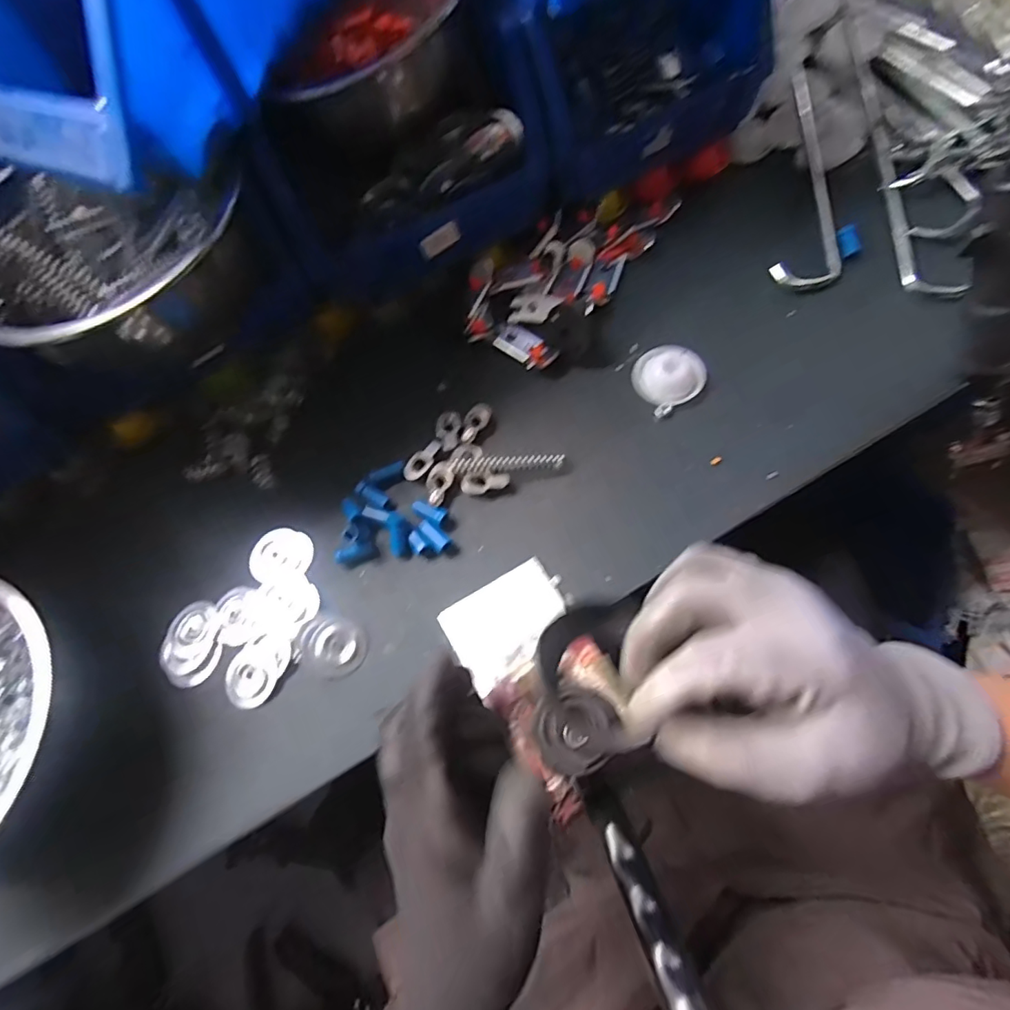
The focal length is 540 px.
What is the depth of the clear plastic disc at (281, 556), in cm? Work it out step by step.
Opposite edges: (249, 555), (314, 555)
True size ≈ 4.6 cm
Size in pixels = 314 − 249 = 65 px
Depth = focal length × true size ÷ size in pixels = 540 × 4.6 ÷ 65 = 38.2 cm
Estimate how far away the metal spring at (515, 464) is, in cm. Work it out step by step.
Opposite edges: (450, 465), (565, 461)
True size ≈ 8.3 cm
Size in pixels = √((565 − 450)² + (465 − 461)²) = 115 px
Depth = focal length × true size ÷ size in pixels = 540 × 8.3 ÷ 115 = 39.0 cm
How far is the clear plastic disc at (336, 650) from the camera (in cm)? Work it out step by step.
Opposite edges: (297, 646), (366, 646)
True size ≈ 4.6 cm
Size in pixels = 366 − 297 = 69 px
Depth = focal length × true size ÷ size in pixels = 540 × 4.6 ÷ 69 = 36.0 cm
